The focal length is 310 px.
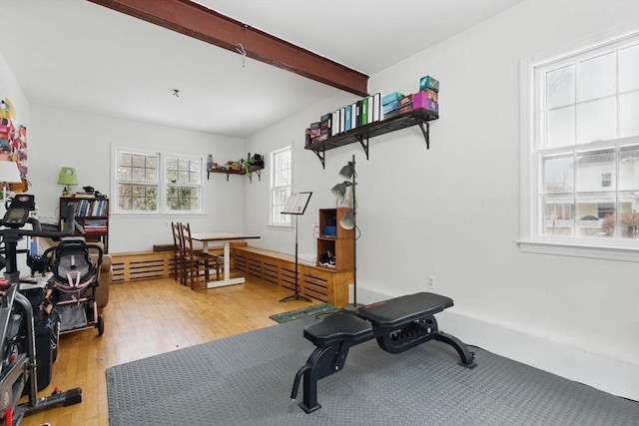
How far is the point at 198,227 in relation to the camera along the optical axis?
20.5 feet

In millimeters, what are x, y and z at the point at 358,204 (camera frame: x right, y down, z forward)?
(493, -112, 3916)

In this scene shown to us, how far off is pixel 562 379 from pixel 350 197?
256 centimetres

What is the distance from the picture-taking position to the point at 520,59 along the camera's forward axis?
8.04 feet

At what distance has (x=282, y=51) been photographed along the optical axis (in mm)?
2947

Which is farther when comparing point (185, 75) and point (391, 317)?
point (185, 75)

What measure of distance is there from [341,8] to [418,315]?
243 cm

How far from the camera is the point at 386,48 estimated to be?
10.3 feet

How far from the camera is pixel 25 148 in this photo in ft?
14.0

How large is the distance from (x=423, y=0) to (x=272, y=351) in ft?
9.94

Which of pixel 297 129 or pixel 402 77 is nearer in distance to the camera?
pixel 402 77

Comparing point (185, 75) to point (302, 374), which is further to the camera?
point (185, 75)

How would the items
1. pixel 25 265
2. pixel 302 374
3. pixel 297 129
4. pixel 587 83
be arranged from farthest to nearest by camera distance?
pixel 297 129
pixel 25 265
pixel 587 83
pixel 302 374

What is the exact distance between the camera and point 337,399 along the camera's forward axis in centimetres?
191

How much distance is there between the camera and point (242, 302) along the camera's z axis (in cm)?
392

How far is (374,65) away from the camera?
3484 mm

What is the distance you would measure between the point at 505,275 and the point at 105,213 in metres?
5.52

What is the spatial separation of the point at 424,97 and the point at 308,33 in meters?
1.21

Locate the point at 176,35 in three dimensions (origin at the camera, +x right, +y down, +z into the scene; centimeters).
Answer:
(-134, -166, 292)

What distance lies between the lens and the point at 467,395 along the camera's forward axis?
1944 millimetres

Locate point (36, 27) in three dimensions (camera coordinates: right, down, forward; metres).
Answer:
(-2.52, -1.65, 2.79)

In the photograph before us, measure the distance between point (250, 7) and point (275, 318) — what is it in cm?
289

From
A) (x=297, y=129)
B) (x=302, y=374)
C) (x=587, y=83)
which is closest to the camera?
(x=302, y=374)
